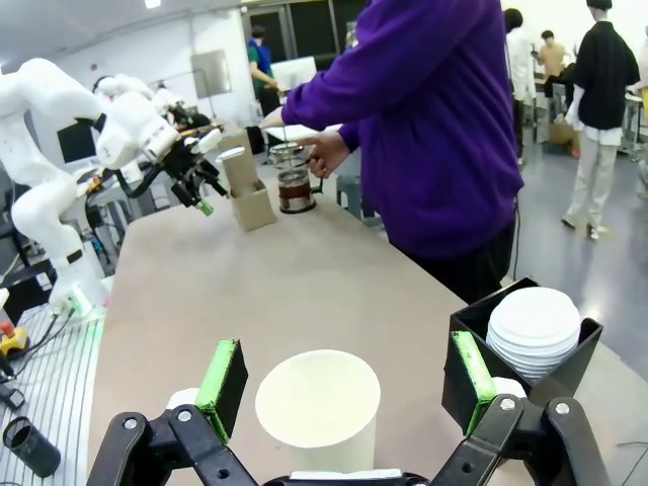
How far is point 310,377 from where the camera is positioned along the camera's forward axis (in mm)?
275

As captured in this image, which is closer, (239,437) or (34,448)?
(239,437)

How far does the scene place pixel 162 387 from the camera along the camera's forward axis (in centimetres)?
48.4

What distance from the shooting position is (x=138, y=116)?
69.1 centimetres

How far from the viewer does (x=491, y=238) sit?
0.658 m

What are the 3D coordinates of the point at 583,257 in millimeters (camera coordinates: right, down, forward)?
(1761, 37, 2054)

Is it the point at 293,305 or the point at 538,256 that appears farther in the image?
the point at 538,256

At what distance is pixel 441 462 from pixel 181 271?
647 millimetres

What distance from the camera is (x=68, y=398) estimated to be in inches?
25.37

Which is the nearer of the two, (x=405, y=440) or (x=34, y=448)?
(x=405, y=440)

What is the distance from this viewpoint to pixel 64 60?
462.6 cm

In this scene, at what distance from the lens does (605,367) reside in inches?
51.65

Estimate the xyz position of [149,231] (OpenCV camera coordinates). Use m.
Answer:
(-0.519, -0.063, 1.023)

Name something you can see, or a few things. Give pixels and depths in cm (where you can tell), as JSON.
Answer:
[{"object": "pitcher", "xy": [294, 185], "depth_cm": 93.0}, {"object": "cup", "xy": [317, 407]}]

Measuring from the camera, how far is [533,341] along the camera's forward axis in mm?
265

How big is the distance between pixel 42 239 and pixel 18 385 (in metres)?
0.398

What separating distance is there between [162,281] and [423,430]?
2.006 ft

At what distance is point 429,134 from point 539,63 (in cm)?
478.1
